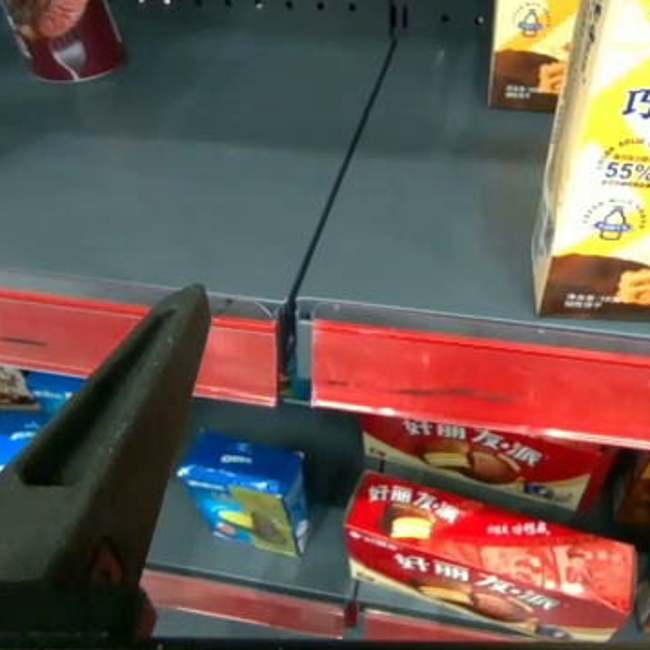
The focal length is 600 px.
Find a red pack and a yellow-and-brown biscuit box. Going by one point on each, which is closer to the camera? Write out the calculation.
Red pack: pixel (532, 574), depth ≈ 49.0 cm
Yellow-and-brown biscuit box: pixel (523, 88), depth ≈ 36.0 cm
Depths: 36.0 < 49.0
Closer: yellow-and-brown biscuit box
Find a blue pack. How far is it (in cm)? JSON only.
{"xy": [10, 428], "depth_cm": 54.9}
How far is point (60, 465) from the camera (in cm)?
7.9
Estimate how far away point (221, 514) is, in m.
0.59
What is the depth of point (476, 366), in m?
0.26
